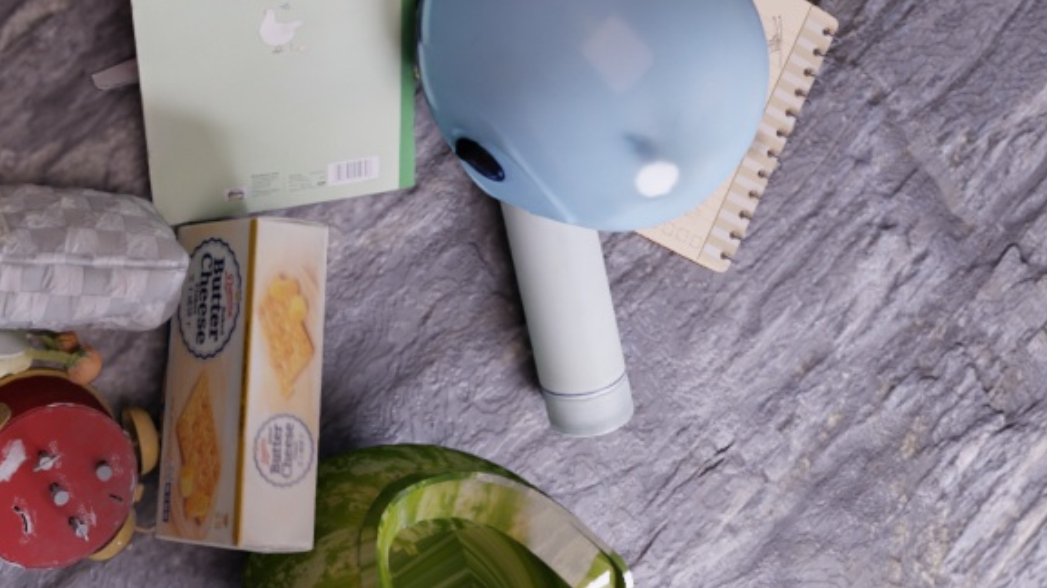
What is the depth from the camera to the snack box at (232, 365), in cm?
108.1
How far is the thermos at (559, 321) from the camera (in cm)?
123.0
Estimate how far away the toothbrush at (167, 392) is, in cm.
114.2
